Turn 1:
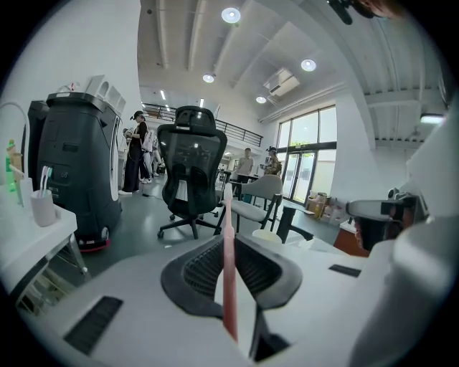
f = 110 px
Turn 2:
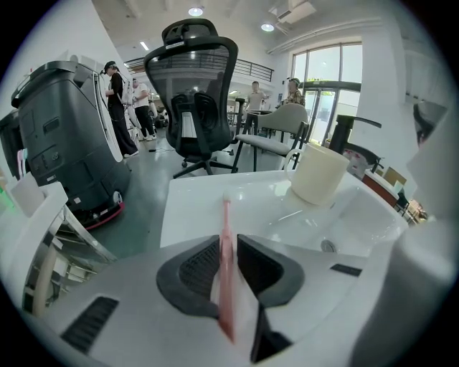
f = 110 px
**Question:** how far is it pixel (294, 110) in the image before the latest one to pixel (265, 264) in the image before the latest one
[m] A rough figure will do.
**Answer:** 6.0 metres

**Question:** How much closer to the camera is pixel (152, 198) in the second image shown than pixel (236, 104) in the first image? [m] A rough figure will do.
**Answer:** 4.5 metres

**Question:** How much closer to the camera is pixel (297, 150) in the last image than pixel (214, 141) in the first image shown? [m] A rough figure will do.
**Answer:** 0.5 metres

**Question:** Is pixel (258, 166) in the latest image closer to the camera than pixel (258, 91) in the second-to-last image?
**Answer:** Yes

